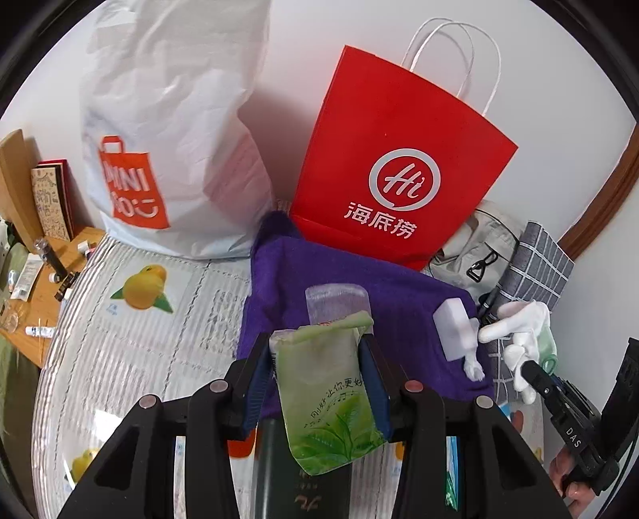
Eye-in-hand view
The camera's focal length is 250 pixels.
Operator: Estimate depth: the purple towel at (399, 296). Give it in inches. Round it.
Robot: 14
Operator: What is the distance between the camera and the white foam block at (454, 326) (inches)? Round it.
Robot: 12
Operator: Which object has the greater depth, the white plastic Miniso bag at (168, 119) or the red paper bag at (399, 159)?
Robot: red paper bag
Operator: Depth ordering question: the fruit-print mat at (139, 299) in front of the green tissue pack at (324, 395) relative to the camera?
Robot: no
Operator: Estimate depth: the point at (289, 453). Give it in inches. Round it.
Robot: 6
